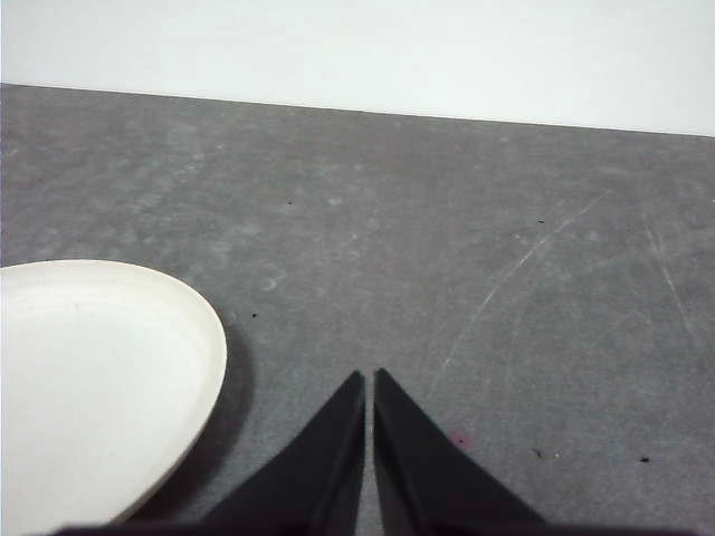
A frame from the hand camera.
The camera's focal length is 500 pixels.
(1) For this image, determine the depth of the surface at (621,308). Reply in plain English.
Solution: The picture puts the surface at (621,308) at a depth of 13.9 in.
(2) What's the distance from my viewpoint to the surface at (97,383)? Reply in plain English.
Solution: The camera is separated from the surface at (97,383) by 10.3 in.
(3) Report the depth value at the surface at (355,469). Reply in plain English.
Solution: The surface at (355,469) sits 4.0 in from the camera.
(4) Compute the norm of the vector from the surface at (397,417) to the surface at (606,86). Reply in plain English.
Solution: From the surface at (397,417) to the surface at (606,86) it is 27.0 in.
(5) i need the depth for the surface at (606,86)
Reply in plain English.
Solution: Looking through the camera, the surface at (606,86) is about 25.7 in away.
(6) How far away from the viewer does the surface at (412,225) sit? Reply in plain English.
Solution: The surface at (412,225) is at a depth of 17.2 in.
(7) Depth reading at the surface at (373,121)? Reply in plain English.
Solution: From where the picture was taken, the surface at (373,121) is about 26.1 in away.
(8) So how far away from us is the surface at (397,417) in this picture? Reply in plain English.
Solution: The range from the camera to the surface at (397,417) is 3.8 in.
